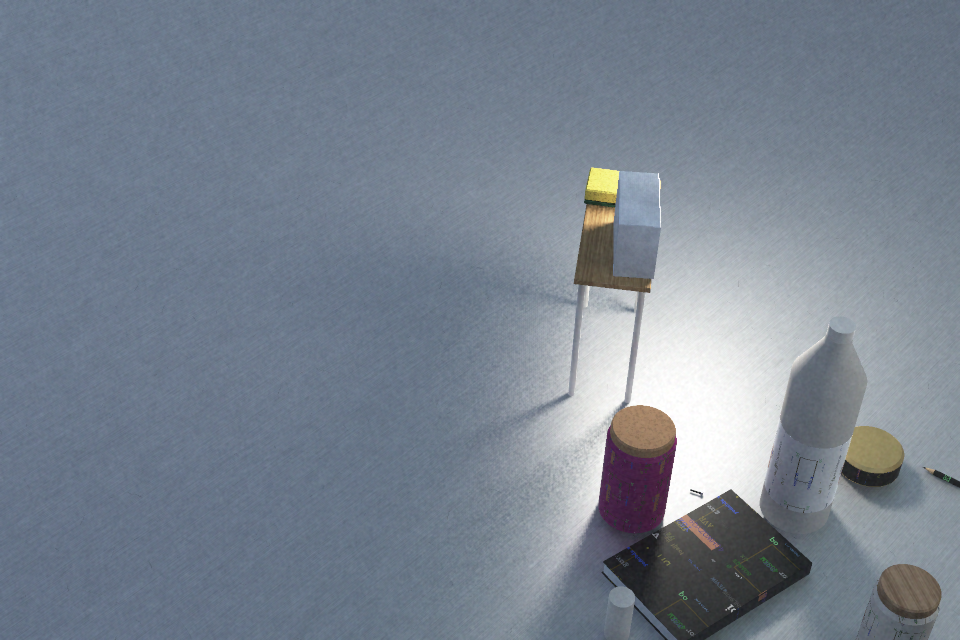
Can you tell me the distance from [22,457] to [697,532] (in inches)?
34.45

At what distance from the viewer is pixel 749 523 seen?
1699 millimetres

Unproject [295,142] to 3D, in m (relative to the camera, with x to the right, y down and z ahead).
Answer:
(-0.318, -0.306, 2.350)

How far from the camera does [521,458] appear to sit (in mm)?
1802

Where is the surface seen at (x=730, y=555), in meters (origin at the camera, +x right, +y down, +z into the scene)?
(0.305, 0.287, 1.660)

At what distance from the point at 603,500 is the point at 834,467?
11.15 inches

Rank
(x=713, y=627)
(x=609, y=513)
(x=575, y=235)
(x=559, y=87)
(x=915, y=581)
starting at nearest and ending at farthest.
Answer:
1. (x=915, y=581)
2. (x=713, y=627)
3. (x=609, y=513)
4. (x=575, y=235)
5. (x=559, y=87)

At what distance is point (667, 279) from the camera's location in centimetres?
209.3

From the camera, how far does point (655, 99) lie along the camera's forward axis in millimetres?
2486

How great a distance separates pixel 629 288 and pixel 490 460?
294mm

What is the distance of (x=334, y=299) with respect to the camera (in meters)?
2.037

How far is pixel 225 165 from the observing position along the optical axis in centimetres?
229.3

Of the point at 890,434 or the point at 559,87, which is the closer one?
the point at 890,434

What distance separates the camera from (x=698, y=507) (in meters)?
1.717

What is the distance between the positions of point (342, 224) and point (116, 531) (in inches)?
26.77

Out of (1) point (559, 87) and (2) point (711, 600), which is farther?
(1) point (559, 87)

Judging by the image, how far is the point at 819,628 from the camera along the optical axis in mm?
1607
